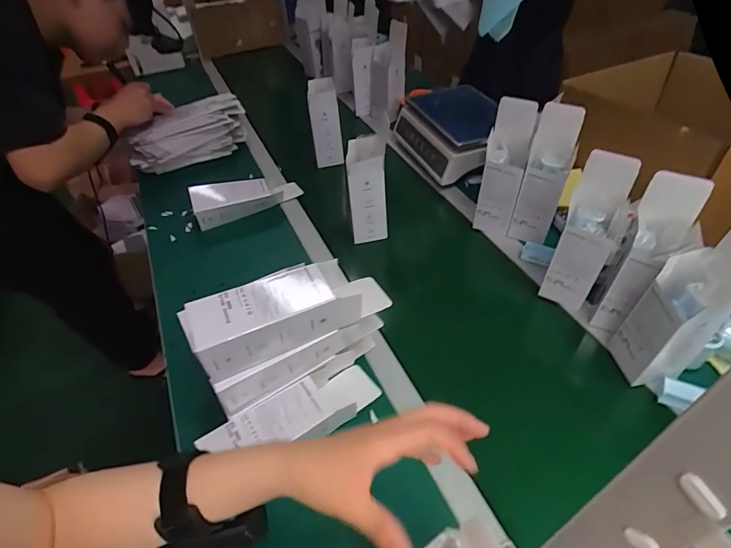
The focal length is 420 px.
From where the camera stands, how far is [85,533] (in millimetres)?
310

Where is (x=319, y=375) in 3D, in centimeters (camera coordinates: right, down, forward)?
(-6.7, 14.5, 60.2)

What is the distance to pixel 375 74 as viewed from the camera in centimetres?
111.6

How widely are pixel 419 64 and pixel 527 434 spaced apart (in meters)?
1.90

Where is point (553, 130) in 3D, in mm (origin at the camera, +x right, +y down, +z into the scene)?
(330, -252, 736)

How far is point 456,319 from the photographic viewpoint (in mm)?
1029

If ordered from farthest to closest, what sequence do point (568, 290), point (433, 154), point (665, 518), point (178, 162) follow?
point (178, 162)
point (433, 154)
point (568, 290)
point (665, 518)

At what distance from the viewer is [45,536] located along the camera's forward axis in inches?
11.39

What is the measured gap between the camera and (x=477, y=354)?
1042 millimetres

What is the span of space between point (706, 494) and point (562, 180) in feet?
2.12

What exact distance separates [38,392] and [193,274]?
123.2 centimetres

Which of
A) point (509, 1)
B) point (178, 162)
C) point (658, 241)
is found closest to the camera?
point (509, 1)

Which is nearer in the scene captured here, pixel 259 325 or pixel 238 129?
pixel 259 325

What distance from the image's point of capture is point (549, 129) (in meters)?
0.74

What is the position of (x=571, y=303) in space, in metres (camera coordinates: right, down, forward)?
(0.350, 0.050, 0.713)

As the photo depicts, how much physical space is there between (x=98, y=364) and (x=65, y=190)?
0.74 meters

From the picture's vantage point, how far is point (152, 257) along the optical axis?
3.171 feet

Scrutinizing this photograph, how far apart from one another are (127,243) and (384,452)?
1617 mm

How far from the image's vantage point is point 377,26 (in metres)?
1.22

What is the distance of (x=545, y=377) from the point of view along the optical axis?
3.277ft

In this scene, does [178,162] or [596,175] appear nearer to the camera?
[596,175]

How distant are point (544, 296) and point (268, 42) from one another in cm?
194.9

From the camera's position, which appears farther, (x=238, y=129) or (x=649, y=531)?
(x=238, y=129)
